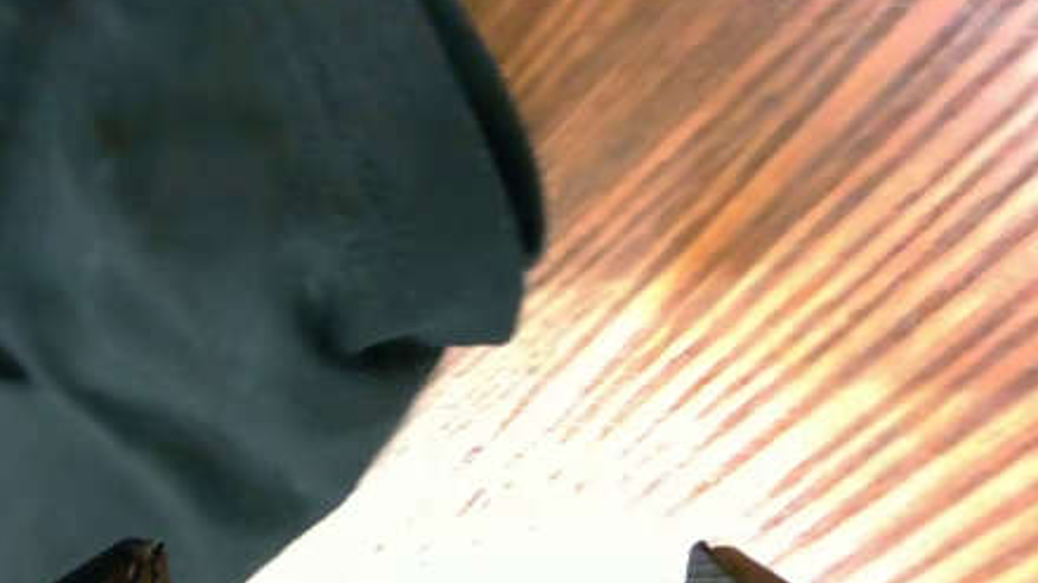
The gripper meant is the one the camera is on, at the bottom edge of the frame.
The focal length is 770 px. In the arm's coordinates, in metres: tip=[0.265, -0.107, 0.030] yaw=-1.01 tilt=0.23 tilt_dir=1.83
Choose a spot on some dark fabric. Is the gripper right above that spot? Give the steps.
Dark fabric: at (112, 185)
Spot straight below the gripper: (482, 412)
Gap right in the image ≈ -0.061 m
Gap up in the image ≈ 0.038 m
Image right, in the arm's axes = (cos(yaw), sin(yaw)) = (cos(-1.01), sin(-1.01)) = (0.532, -0.847)
Image up, in the arm's axes = (-sin(yaw), cos(yaw)) = (0.847, 0.532)
Move = gap right × image right + gap up × image up = -0.061 × (0.532, -0.847) + 0.038 × (0.847, 0.532) = (0.000, 0.072) m
Goal = tip + move = (0.265, -0.107) + (0.000, 0.072) = (0.265, -0.035) m
Length of the move = √(0.000² + 0.072²) = 0.072 m
Lined up (within 0.02 m)? 0.072 ≥ 0.02, so no
